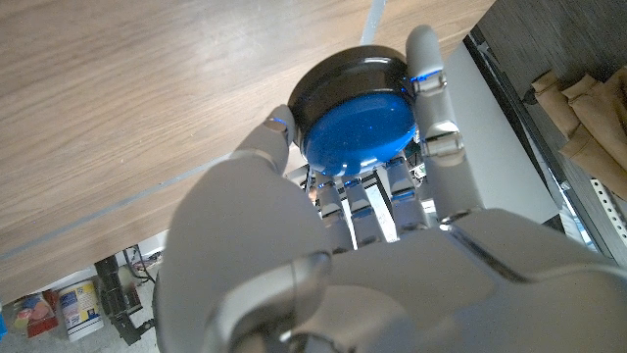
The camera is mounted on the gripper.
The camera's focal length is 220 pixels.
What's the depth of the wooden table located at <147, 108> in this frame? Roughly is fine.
21 centimeters
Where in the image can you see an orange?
Not in this picture
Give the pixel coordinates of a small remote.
Can't see any small remote
